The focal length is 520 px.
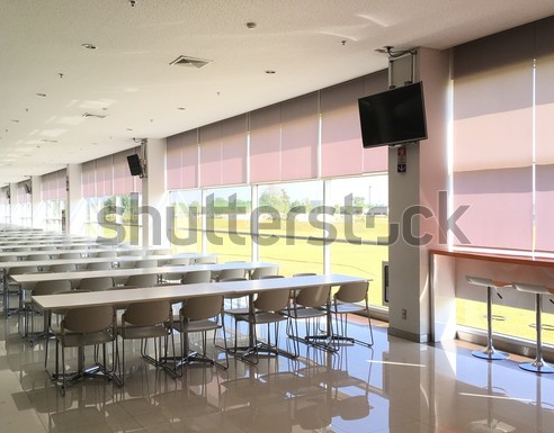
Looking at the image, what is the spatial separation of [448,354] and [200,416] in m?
3.00

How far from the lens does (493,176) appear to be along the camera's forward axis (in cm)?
593

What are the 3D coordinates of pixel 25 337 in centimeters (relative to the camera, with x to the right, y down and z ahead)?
(-301, 146, 627)

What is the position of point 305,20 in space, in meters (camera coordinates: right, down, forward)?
(0.28, -1.88, 5.10)

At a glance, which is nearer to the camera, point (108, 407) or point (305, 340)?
point (108, 407)

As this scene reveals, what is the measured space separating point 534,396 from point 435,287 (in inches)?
79.9

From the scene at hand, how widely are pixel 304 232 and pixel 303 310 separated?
90.4ft

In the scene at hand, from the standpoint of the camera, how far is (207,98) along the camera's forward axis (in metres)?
8.56

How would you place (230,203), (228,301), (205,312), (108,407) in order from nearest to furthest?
(108,407)
(205,312)
(228,301)
(230,203)

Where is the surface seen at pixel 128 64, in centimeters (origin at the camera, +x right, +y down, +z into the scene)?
(-182, -187, 651)

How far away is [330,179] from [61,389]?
17.1 ft

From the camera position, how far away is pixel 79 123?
10.6 m

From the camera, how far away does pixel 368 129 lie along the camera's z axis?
6.47m

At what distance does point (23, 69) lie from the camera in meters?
6.58

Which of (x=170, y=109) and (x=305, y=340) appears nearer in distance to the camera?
(x=305, y=340)

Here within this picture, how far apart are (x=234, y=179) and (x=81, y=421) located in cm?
735

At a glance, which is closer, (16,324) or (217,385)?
(217,385)

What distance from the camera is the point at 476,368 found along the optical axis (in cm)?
509

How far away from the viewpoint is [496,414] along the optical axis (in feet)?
12.7

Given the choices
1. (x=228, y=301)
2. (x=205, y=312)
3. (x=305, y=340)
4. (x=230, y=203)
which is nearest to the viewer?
(x=205, y=312)

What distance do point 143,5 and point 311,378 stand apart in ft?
12.0

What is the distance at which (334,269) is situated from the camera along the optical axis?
22826 mm

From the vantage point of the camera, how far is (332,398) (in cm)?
423
